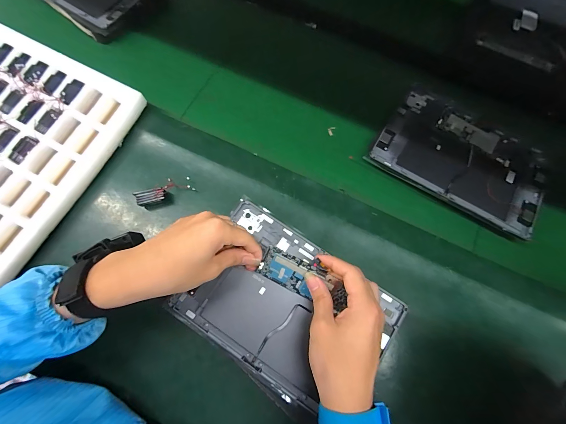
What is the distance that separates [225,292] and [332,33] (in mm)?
531

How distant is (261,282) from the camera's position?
1.125ft

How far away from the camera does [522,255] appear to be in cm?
39.0

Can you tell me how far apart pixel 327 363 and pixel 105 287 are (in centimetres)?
20.9

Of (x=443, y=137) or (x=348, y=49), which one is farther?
(x=348, y=49)

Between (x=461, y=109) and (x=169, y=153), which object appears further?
(x=461, y=109)

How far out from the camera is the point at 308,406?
12.14 inches

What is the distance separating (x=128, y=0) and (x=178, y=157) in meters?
0.311

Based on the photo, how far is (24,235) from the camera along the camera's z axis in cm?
35.1

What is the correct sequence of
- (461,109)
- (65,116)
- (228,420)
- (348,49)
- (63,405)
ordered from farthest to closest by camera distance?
(348,49), (461,109), (65,116), (228,420), (63,405)

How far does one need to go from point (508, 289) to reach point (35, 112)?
0.694 m

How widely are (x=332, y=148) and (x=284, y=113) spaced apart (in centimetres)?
9.3

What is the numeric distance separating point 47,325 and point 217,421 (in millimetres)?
213

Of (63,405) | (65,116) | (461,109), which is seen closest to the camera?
(63,405)

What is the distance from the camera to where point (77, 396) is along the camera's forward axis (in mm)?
275

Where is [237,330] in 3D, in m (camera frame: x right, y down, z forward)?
(-0.055, 0.142, 0.329)

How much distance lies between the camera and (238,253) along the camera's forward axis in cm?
31.1

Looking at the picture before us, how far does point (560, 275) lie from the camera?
379 mm

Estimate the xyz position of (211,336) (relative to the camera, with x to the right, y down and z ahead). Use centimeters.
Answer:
(-8.5, 14.7, 32.5)

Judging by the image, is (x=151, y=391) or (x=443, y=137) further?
(x=443, y=137)

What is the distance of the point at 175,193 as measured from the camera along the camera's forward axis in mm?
387

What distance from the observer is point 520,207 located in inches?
15.42

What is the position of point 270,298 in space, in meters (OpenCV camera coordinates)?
(-0.016, 0.107, 0.339)
